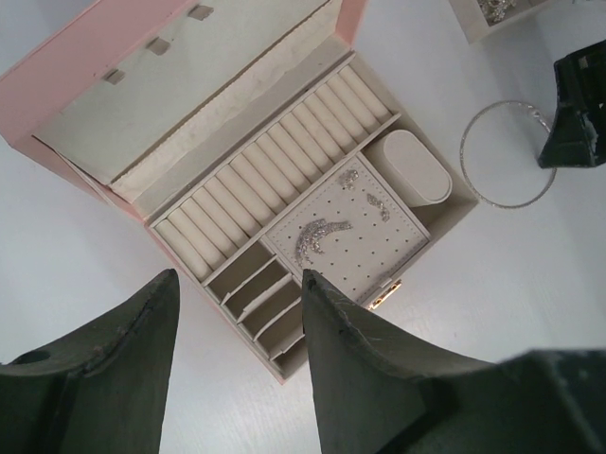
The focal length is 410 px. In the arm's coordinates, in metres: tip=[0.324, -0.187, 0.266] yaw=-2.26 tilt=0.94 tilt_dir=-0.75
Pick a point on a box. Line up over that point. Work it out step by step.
Box: at (204, 109)
Going straight down, the gripper lands at: (222, 262)
Error right in the image: about -0.015 m
Error up in the image: about 0.108 m
Image right, in the arm's axes = (cos(yaw), sin(yaw)) = (cos(-2.26), sin(-2.26)) = (-0.636, -0.772)
Image up, in the arm's axes = (-sin(yaw), cos(yaw)) = (0.772, -0.636)
Move = error right * image right + error up * image up = -0.015 * (-0.636, -0.772) + 0.108 * (0.772, -0.636) = (0.093, -0.057) m
New position = tip + move = (0.324, -0.187) + (0.093, -0.057) = (0.417, -0.244) m
Length of the move = sqrt(0.093^2 + (-0.057)^2) = 0.109 m
Already lined up (within 0.02 m)? 0.109 >= 0.02, so no
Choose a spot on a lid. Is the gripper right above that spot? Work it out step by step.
Lid: at (410, 158)
Going straight down, the gripper lands at: (222, 262)
Error right in the image: about 0.154 m
Error up in the image: about 0.085 m
Image right, in the arm's axes = (cos(yaw), sin(yaw)) = (cos(-2.26), sin(-2.26)) = (-0.636, -0.772)
Image up, in the arm's axes = (-sin(yaw), cos(yaw)) = (0.772, -0.636)
Move = error right * image right + error up * image up = 0.154 * (-0.636, -0.772) + 0.085 * (0.772, -0.636) = (-0.032, -0.173) m
New position = tip + move = (0.324, -0.187) + (-0.032, -0.173) = (0.292, -0.360) m
Length of the move = sqrt((-0.032)^2 + (-0.173)^2) = 0.176 m
Lined up (within 0.02 m)? 0.176 >= 0.02, so no
